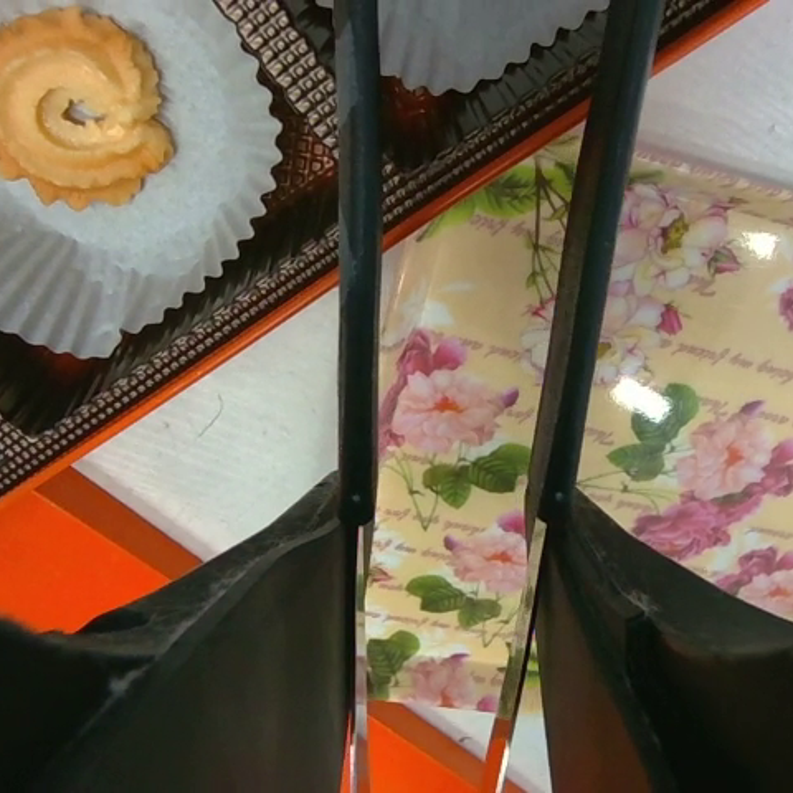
Would the fingers be to the left of the orange cookie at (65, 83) in this picture? Answer: Nope.
Would 1 inch of travel straight ahead put the fingertips further forward than the orange cookie? Answer: Nope.
